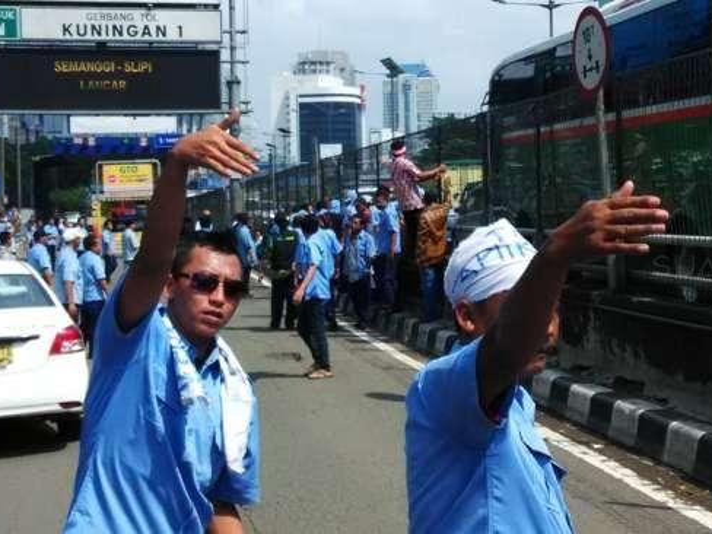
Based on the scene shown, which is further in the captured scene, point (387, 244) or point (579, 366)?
point (387, 244)

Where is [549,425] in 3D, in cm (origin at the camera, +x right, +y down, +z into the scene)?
(155, 127, 916)

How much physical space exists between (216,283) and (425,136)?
13806mm

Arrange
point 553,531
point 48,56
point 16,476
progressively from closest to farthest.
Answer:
1. point 553,531
2. point 16,476
3. point 48,56

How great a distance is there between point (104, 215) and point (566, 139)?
113ft

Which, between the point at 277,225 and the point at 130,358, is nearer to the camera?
the point at 130,358

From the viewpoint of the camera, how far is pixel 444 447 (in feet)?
7.95

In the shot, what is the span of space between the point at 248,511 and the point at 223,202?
35145 mm

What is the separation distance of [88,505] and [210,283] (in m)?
0.65

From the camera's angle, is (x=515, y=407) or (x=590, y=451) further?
(x=590, y=451)

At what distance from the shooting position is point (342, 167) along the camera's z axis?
23.6 metres

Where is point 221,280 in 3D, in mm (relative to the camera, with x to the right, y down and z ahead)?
(-356, 37, 3052)

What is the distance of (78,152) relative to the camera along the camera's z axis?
60.1 meters

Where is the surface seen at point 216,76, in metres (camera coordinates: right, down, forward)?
(-3.51, -4.80, 29.15)

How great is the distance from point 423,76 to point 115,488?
6676cm

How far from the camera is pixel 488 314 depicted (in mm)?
2477

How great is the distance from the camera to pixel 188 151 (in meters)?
2.49

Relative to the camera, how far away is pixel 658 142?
9884mm

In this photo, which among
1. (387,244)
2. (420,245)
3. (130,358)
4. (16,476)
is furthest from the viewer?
(387,244)

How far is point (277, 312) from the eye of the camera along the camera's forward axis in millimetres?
17138

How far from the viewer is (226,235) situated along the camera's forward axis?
323 centimetres

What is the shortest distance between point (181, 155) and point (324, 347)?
31.0 ft

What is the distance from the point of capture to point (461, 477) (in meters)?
2.39
